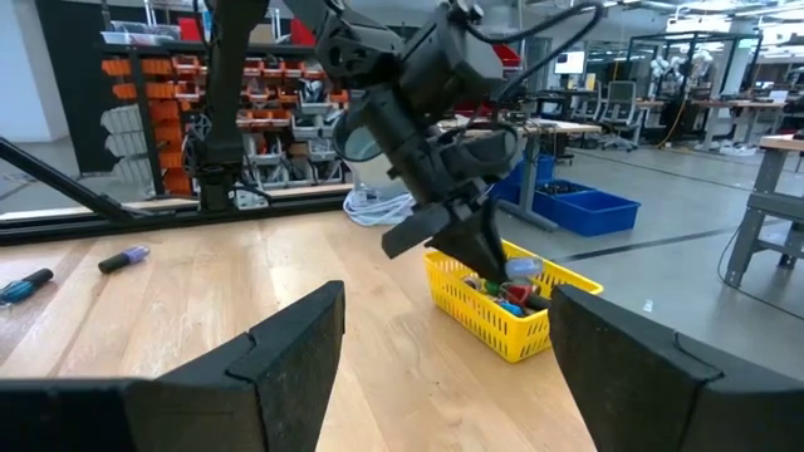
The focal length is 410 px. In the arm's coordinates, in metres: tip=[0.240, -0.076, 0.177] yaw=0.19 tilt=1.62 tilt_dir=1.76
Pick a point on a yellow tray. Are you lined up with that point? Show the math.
Yellow tray: pixel (515, 334)
Where the gripper would land if lowered vertically: below the picture
Error right in the picture ≈ 0.083 m
Error up in the picture ≈ 0.199 m
Picture right, in the arm's axes = (cos(yaw), sin(yaw)) = (cos(0.19), sin(0.19)) = (0.982, 0.189)
Picture up, in the arm's axes = (-sin(yaw), cos(yaw)) = (-0.189, 0.982)
Move = error right · picture right + error up · picture up = 0.083 · (0.982, 0.189) + 0.199 · (-0.189, 0.982) = (0.044, 0.211) m
Target = tip + move = (0.240, -0.076) + (0.044, 0.211) = (0.284, 0.135) m
Length of the move = √(0.044² + 0.211²) = 0.216 m
Lined up (within 0.02 m)? 0.216 ≥ 0.02, so no
